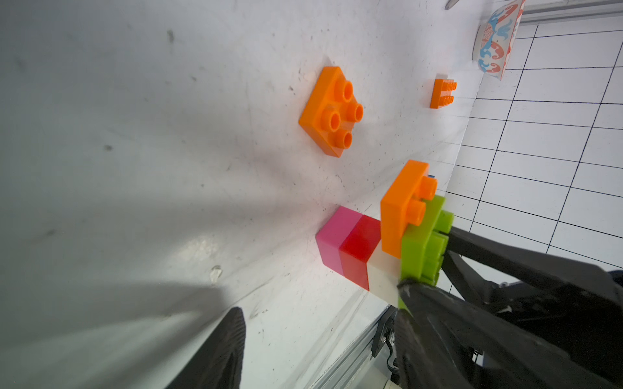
The range from the camera to the surface at (x=195, y=118) is 69 mm.
Between the surface at (x=67, y=73) and the surface at (x=569, y=265), the one closer to the camera is the surface at (x=67, y=73).
The range offset of the surface at (x=464, y=53) beyond the surface at (x=223, y=86) is 281 mm.
The square orange plastic brick at (x=332, y=113) appears at a camera distance of 102 mm.
